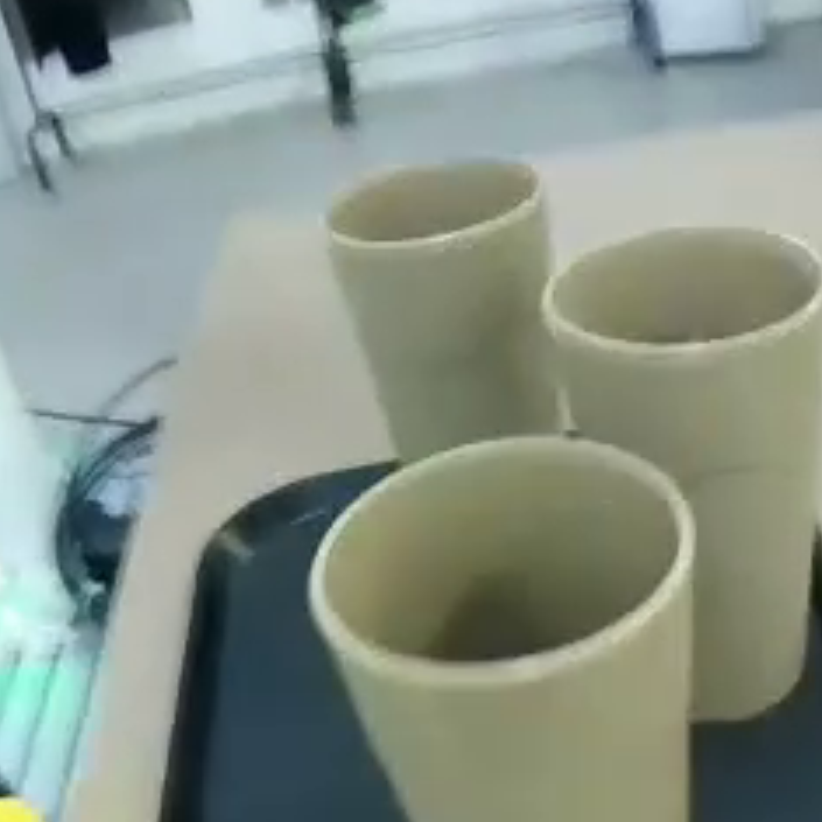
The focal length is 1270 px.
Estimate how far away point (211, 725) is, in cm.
48.6
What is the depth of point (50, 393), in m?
2.71
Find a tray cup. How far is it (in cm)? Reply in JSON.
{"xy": [501, 592], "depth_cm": 33.6}
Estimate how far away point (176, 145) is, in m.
3.93
